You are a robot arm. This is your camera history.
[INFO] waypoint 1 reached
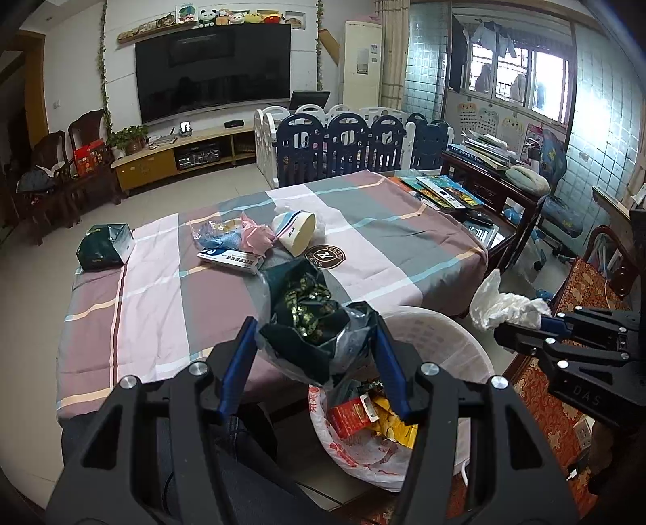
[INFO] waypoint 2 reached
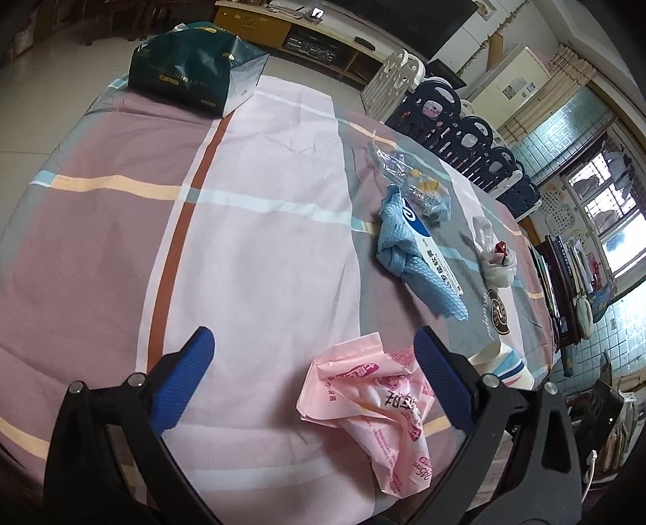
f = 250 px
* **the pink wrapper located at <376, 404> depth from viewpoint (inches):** 5
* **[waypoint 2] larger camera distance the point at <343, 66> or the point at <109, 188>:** point at <343, 66>
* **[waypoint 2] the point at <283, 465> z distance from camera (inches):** 5
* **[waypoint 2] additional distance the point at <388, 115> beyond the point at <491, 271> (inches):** 39
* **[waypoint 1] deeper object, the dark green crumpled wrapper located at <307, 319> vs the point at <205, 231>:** point at <205, 231>
